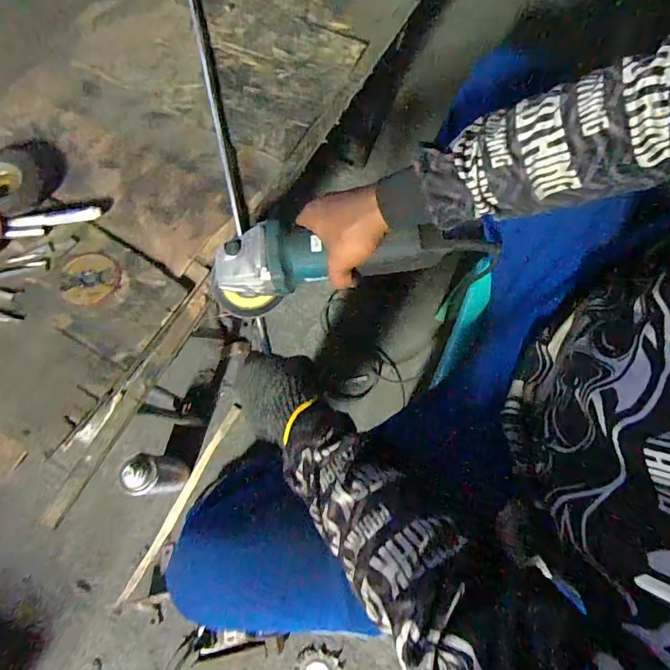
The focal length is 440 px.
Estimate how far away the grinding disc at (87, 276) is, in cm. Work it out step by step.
Edges: (60, 279), (121, 279)
Physical size ≈ 7.3 cm
Size in the image = 121 - 60 = 61 px
Distance = focal length × physical size / size in the image = 440 × 7.3 / 61 = 52.7 cm
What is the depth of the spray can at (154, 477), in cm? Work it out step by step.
Edges: (118, 474), (190, 474)
Physical size ≈ 12.0 cm
Size in the image = 190 - 118 = 72 px
Distance = focal length × physical size / size in the image = 440 × 12.0 / 72 = 73.3 cm
